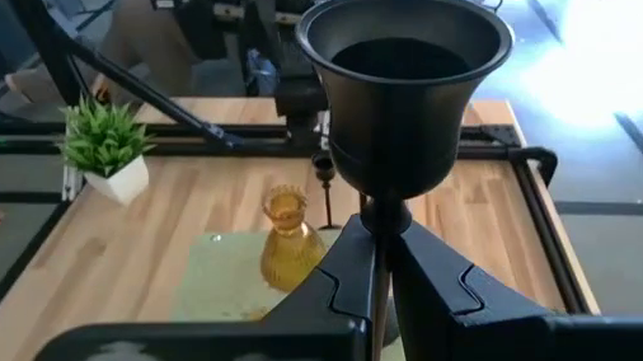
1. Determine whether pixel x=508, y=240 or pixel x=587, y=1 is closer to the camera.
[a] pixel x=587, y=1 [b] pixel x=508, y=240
b
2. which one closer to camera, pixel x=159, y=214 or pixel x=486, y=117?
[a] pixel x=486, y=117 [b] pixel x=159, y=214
b
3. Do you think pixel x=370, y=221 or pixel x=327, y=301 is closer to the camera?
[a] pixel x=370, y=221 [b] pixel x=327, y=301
b
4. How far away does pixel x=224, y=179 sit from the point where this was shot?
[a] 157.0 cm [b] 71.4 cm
b
